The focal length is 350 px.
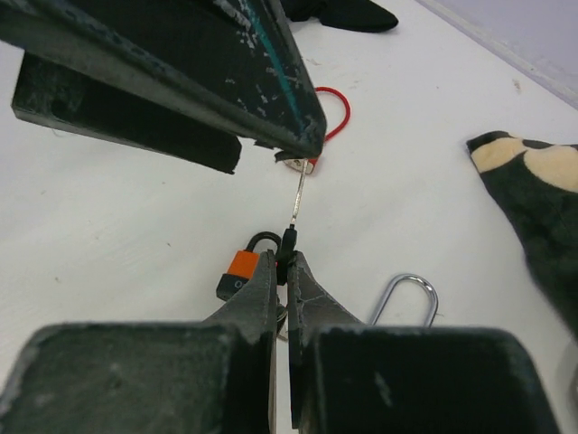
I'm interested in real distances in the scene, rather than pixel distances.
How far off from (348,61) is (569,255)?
1.134ft

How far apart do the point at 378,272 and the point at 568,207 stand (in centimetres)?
18.1

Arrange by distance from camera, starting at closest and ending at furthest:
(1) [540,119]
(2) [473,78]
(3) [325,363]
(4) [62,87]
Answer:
(3) [325,363] → (4) [62,87] → (1) [540,119] → (2) [473,78]

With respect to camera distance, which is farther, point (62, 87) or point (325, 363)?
point (62, 87)

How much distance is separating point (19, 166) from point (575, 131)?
2.133 ft

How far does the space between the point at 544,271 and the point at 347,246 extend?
18.0 cm

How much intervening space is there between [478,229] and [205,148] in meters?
0.316

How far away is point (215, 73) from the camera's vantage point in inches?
3.03

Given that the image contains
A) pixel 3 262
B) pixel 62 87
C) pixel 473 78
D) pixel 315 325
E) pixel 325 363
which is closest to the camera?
pixel 325 363

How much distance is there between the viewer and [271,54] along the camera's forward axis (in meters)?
0.086

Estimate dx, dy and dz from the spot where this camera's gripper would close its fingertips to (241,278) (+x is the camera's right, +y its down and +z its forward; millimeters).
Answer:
(-35, 31, 127)

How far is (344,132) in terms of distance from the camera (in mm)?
409

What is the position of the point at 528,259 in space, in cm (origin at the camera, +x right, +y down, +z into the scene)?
(23.2, 4.0, 33.8)

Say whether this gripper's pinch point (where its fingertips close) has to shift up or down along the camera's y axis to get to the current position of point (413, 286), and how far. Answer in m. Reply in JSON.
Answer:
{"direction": "down", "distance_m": 0.044}

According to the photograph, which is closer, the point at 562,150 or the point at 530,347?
the point at 530,347

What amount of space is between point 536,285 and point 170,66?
377mm

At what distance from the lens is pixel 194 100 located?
7.4 cm

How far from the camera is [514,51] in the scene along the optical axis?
1.708 ft

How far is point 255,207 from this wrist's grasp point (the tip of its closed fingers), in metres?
0.196

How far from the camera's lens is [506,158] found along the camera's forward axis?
1.212ft

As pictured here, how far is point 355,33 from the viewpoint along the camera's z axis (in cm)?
52.3

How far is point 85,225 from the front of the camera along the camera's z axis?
1.023 ft

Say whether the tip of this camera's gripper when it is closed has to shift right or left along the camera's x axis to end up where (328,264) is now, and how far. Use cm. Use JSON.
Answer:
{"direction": "right", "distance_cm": 3.7}

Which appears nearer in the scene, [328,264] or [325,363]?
[325,363]

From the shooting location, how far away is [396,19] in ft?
1.730

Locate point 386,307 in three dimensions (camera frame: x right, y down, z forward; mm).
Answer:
(84, 77, 302)

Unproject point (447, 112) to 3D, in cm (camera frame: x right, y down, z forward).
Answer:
(20.3, -13.5, 44.9)
